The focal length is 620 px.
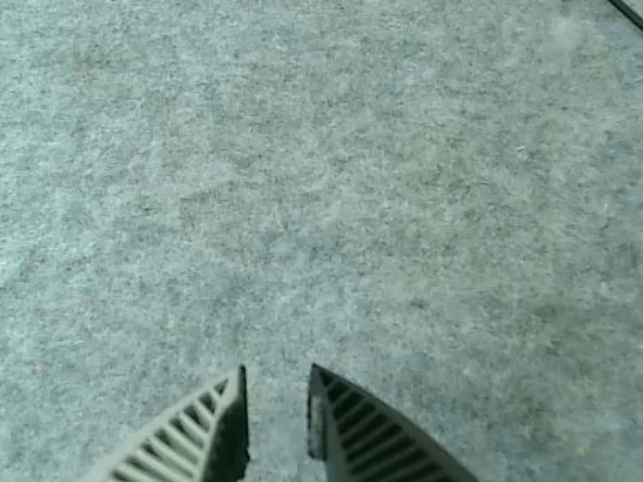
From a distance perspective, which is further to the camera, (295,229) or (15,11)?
(15,11)

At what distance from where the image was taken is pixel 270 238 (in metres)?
0.212

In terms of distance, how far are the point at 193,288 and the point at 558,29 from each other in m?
0.181

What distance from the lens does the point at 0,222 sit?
0.220 m

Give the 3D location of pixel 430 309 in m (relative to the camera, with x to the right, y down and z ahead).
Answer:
(0.034, 0.022, 0.196)

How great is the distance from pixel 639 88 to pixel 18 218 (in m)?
0.234

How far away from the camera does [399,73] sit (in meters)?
0.251

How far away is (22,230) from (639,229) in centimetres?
21.1

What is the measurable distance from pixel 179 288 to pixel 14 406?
0.199 feet

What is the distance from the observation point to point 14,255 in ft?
0.699

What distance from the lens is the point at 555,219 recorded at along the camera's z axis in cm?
21.2

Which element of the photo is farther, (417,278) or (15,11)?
(15,11)

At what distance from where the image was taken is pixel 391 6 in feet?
0.892

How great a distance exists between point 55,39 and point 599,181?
22.5 centimetres

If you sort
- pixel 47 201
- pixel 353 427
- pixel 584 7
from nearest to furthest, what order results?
pixel 353 427 → pixel 47 201 → pixel 584 7

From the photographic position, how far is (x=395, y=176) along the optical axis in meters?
0.224

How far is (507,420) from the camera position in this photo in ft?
0.581

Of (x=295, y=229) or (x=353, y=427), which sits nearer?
(x=353, y=427)

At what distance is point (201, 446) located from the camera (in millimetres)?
100

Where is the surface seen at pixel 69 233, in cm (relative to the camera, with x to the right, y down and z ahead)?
(-8.8, -0.3, 21.7)

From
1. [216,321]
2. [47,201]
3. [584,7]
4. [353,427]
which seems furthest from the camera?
[584,7]

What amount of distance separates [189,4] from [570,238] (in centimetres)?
18.6

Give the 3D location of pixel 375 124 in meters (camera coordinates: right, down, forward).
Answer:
(0.020, -0.044, 0.238)
